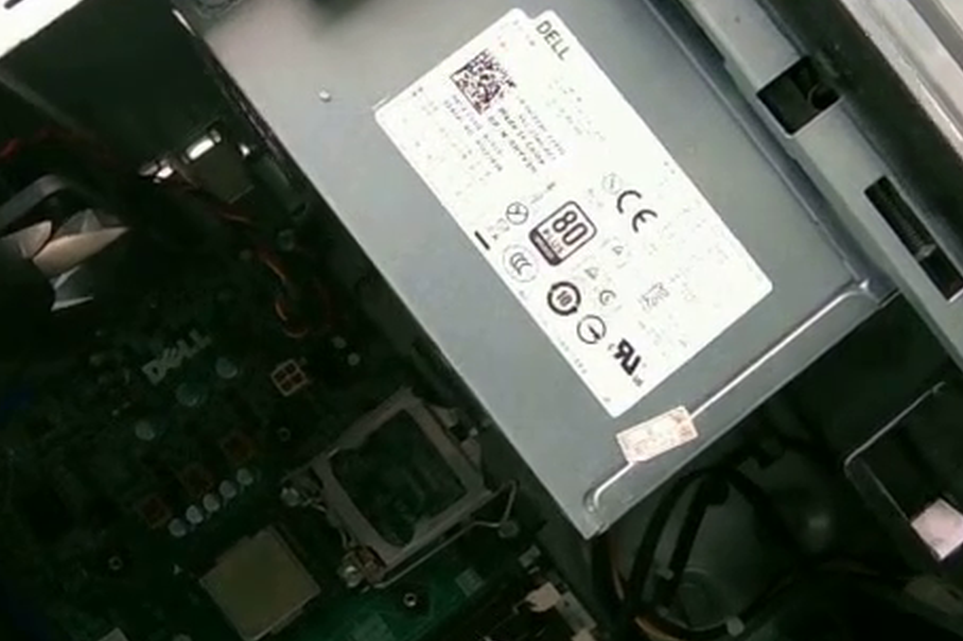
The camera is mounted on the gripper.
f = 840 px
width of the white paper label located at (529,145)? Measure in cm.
About 4.2 cm, judging by the image.
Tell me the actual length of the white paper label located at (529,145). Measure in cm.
Probably 7.7 cm.
